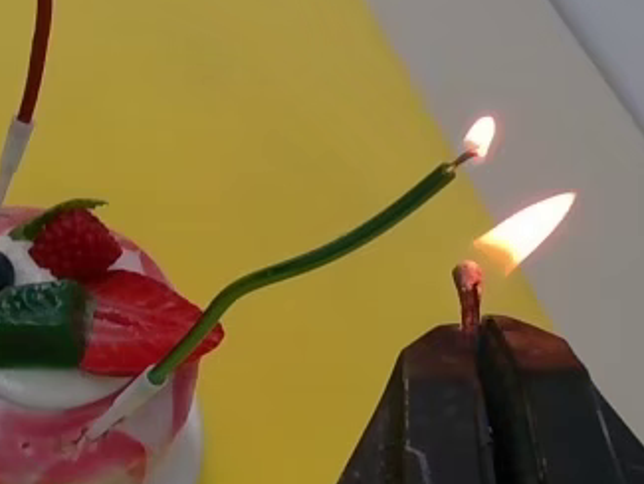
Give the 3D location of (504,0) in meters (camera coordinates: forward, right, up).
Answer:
(0.675, 0.162, 0.213)

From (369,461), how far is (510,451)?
0.043ft

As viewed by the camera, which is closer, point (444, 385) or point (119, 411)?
point (444, 385)

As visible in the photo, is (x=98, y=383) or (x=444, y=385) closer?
(x=444, y=385)

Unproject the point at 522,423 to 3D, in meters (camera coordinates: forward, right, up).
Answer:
(0.070, 0.019, -0.017)

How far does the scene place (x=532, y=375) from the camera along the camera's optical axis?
74mm

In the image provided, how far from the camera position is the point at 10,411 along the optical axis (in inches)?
7.00

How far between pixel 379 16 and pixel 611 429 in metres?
0.503

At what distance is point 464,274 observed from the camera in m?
0.127

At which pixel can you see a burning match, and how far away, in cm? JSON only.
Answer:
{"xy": [470, 294], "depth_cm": 11.3}

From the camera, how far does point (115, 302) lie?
0.190 m

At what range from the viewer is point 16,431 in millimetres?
177

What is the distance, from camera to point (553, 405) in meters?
0.070

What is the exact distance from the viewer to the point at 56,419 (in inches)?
7.10

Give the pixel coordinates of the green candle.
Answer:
(333, 244)

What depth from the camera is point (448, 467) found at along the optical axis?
6.5cm

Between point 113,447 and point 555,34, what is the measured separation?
0.609 metres

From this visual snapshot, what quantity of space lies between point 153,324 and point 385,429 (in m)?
0.122

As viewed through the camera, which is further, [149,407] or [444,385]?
[149,407]
